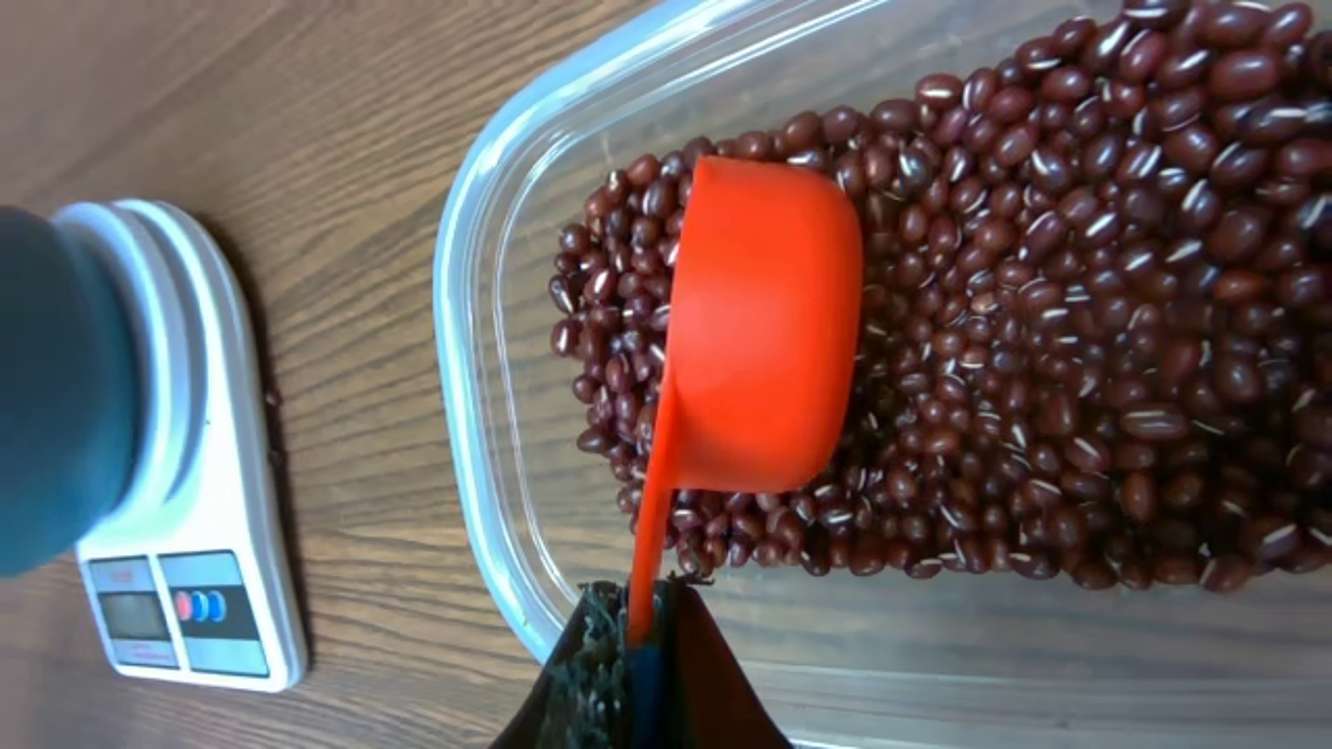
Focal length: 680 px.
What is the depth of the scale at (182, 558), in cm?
29.5
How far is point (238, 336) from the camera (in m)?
0.276
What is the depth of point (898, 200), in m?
0.129
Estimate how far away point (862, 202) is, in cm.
13.1
